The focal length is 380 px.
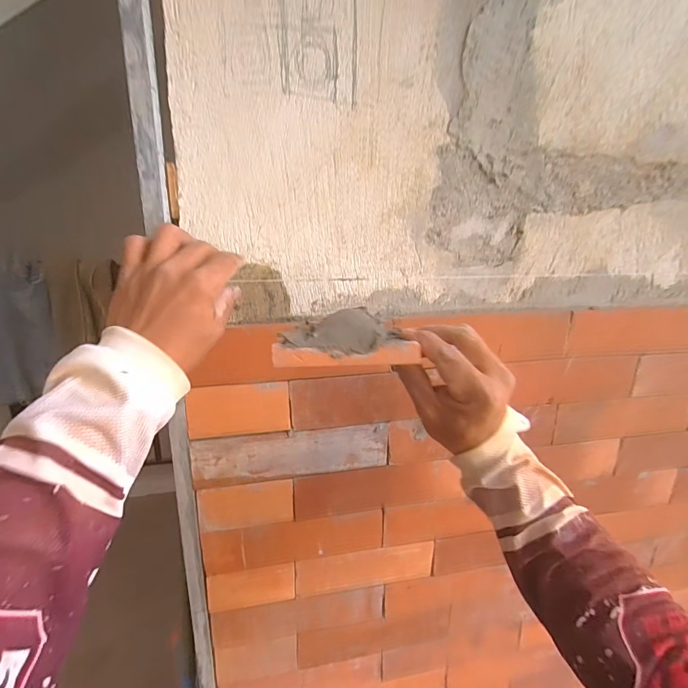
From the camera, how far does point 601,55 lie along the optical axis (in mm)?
418

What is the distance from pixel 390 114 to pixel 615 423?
0.51 meters

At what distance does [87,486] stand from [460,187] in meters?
0.44

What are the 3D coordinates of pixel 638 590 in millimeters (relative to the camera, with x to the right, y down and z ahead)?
(215, 180, 275)

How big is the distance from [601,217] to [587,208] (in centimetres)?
2.5

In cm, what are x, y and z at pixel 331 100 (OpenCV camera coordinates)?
(-1.3, -24.6, 38.1)

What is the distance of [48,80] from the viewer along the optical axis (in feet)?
4.11

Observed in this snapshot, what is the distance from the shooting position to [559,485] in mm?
321

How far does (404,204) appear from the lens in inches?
16.59

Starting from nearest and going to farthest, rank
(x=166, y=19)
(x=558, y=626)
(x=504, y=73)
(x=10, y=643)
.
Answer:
1. (x=10, y=643)
2. (x=558, y=626)
3. (x=166, y=19)
4. (x=504, y=73)

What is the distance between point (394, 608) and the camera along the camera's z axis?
0.54 m

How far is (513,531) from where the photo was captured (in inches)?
11.99

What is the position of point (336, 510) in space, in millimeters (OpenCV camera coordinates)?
(-9, 214, 483)

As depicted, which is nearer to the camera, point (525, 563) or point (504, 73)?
point (525, 563)

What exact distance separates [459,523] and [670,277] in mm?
446

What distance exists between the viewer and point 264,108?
37.1 cm

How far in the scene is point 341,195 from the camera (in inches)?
15.98

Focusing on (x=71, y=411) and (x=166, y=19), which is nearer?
(x=71, y=411)

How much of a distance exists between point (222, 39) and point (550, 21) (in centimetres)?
34.1

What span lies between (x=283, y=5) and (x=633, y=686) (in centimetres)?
60.6

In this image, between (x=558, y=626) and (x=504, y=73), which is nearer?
(x=558, y=626)

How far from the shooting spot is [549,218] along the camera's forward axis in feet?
1.51

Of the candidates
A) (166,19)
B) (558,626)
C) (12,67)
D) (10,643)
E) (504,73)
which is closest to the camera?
(10,643)
